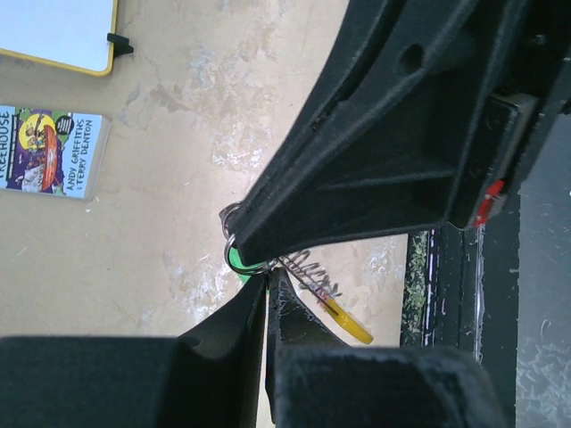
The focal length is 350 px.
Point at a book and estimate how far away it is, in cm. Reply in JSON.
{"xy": [52, 149], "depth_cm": 52.4}
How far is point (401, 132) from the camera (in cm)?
11.7
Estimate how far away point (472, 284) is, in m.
0.450
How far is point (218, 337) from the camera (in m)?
0.076
